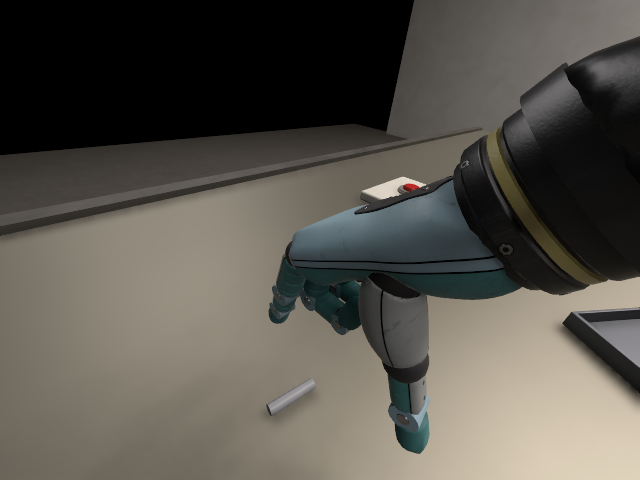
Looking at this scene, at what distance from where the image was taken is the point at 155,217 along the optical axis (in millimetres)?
484

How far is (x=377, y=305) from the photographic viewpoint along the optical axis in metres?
0.112

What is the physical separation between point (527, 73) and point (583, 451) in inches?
210.29

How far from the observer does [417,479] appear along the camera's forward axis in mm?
204

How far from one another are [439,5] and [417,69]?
89.7cm

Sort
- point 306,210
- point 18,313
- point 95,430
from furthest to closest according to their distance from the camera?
1. point 306,210
2. point 18,313
3. point 95,430

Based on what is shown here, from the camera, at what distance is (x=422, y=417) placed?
14.2cm

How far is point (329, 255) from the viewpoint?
12.6 cm

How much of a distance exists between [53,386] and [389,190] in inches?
24.15

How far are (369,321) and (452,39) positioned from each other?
5.861m

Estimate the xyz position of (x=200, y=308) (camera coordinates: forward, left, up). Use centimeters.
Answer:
(32.1, 13.9, -7.9)

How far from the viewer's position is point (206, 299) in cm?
33.4

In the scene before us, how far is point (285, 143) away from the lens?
4.271 meters

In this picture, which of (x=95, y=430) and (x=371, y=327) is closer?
(x=371, y=327)

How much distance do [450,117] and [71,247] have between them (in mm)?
5636

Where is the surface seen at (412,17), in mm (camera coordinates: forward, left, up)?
(4775, -1596, 3839)

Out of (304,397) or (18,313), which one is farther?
(18,313)

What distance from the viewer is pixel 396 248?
101 millimetres

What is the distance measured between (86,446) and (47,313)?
16.9cm

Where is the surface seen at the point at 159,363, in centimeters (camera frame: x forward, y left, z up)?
(26.0, 15.1, -11.6)

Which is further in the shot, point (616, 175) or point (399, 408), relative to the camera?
point (399, 408)

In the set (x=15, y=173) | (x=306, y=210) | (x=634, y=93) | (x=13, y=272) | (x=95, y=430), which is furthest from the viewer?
(x=15, y=173)

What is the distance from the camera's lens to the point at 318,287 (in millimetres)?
183
